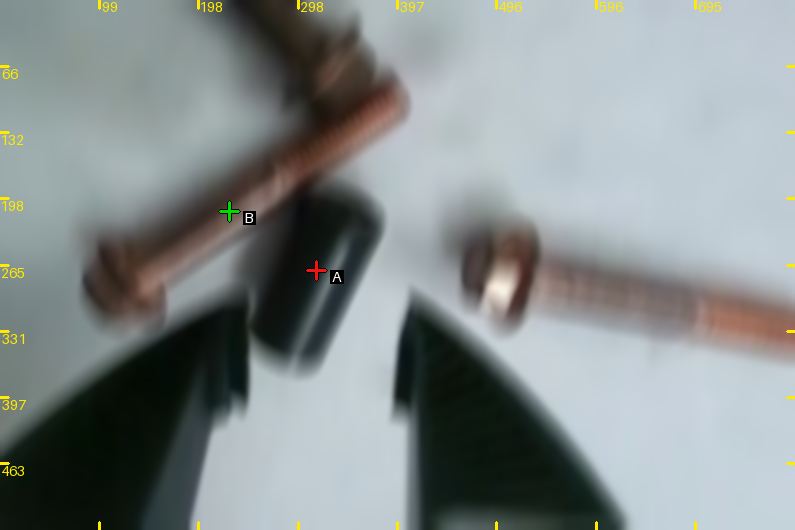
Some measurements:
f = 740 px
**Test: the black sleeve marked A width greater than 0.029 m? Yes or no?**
no

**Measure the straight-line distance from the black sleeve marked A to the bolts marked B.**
0.020 m

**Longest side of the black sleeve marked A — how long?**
0.036 m

